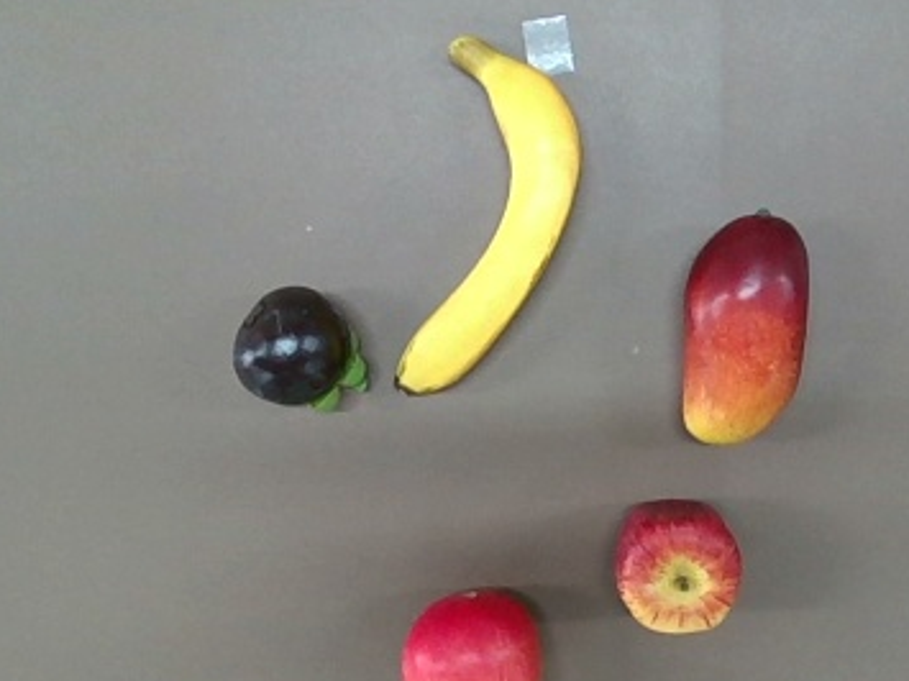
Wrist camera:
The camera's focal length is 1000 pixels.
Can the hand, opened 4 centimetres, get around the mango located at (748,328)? No
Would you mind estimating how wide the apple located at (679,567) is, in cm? Around 6.5 centimetres across.
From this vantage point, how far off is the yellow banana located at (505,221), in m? Estimated at 0.514 metres.
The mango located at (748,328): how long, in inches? Maybe 4.5 inches.
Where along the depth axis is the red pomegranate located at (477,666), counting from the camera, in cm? Roughly 51.4 centimetres.
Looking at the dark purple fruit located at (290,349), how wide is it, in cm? My estimate is 6.1 centimetres.
